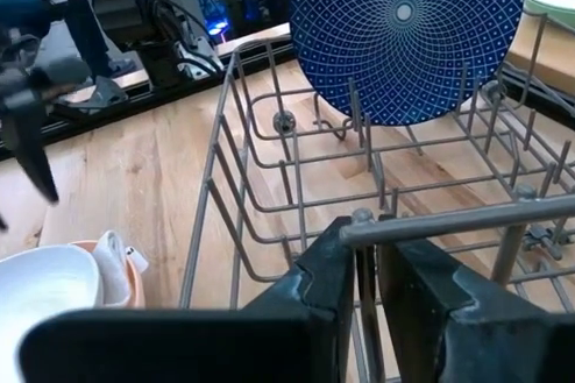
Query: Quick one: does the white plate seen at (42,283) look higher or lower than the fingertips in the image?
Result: lower
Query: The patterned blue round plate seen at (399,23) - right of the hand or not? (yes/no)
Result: yes
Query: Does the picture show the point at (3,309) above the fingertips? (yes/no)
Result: no
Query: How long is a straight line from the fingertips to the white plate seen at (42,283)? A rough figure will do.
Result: 286 mm
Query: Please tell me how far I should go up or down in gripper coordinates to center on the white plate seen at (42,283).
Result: down: 120 mm
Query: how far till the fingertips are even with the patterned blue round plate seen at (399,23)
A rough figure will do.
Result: 270 mm
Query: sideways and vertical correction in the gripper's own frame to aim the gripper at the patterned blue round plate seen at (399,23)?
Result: right: 55 mm, then up: 60 mm
